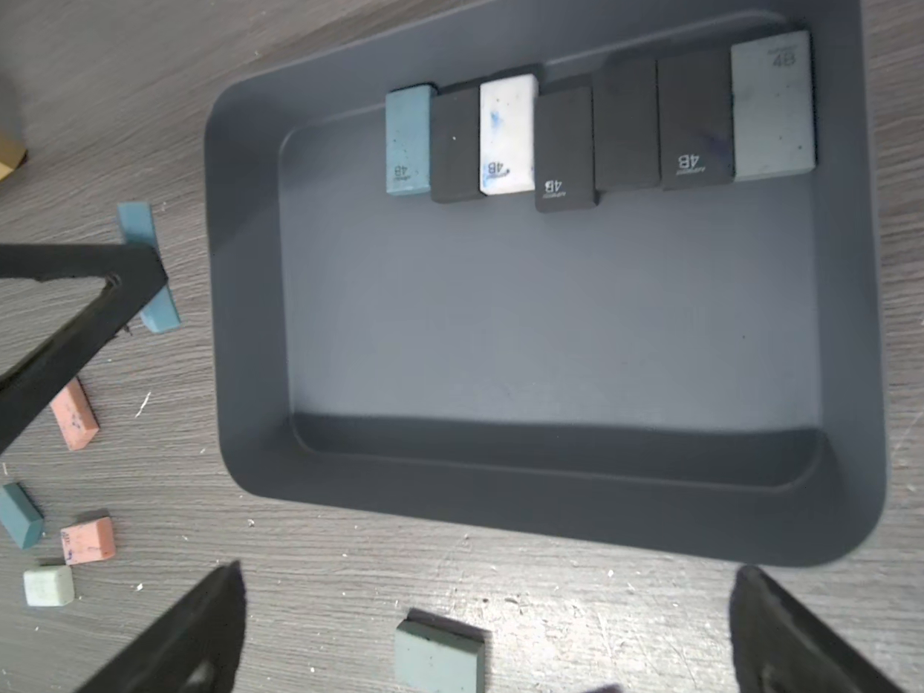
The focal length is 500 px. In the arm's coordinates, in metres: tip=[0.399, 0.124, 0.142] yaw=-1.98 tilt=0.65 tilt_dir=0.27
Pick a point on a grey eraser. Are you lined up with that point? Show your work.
Grey eraser: at (439, 658)
Where the gripper would land if it went straight down: (628, 444)
Gap right in the picture ~ -0.086 m
Gap up in the picture ~ -0.103 m
Picture right, in the arm's axes = (cos(yaw), sin(yaw)) = (cos(-1.98), sin(-1.98)) = (-0.398, -0.917)
Picture up, in the arm's axes = (-sin(yaw), cos(yaw)) = (0.917, -0.398)
Move = gap right * picture right + gap up * picture up = -0.086 * (-0.398, -0.917) + (-0.103) * (0.917, -0.398) = (-0.060, 0.120) m
Target = tip + move = (0.399, 0.124) + (-0.060, 0.120) = (0.339, 0.244) m
Length of the move = sqrt((-0.060)**2 + 0.120**2) = 0.134 m
Lined up (within 0.02 m)? 0.134 >= 0.02, so no
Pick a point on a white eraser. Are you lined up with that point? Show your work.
White eraser: at (508, 98)
Where the gripper would land if it went straight down: (628, 444)
Gap right in the picture ~ -0.048 m
Gap up in the picture ~ 0.136 m
Picture right, in the arm's axes = (cos(yaw), sin(yaw)) = (cos(-1.98), sin(-1.98)) = (-0.398, -0.917)
Picture up, in the arm's axes = (-sin(yaw), cos(yaw)) = (0.917, -0.398)
Move = gap right * picture right + gap up * picture up = -0.048 * (-0.398, -0.917) + 0.136 * (0.917, -0.398) = (0.144, -0.010) m
Target = tip + move = (0.399, 0.124) + (0.144, -0.010) = (0.543, 0.114) m
Length of the move = sqrt(0.144**2 + (-0.010)**2) = 0.144 m
Lined up (within 0.02 m)? 0.144 >= 0.02, so no
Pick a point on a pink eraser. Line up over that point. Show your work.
Pink eraser: at (87, 540)
Where the gripper would land if it went straight down: (628, 444)
Gap right in the picture ~ -0.369 m
Gap up in the picture ~ -0.100 m
Picture right, in the arm's axes = (cos(yaw), sin(yaw)) = (cos(-1.98), sin(-1.98)) = (-0.398, -0.917)
Picture up, in the arm's axes = (-sin(yaw), cos(yaw)) = (0.917, -0.398)
Move = gap right * picture right + gap up * picture up = -0.369 * (-0.398, -0.917) + (-0.100) * (0.917, -0.398) = (0.055, 0.378) m
Target = tip + move = (0.399, 0.124) + (0.055, 0.378) = (0.454, 0.502) m
Length of the move = sqrt(0.055**2 + 0.378**2) = 0.382 m
Lined up before moving (within 0.02 m)? 0.382 >= 0.02, so no
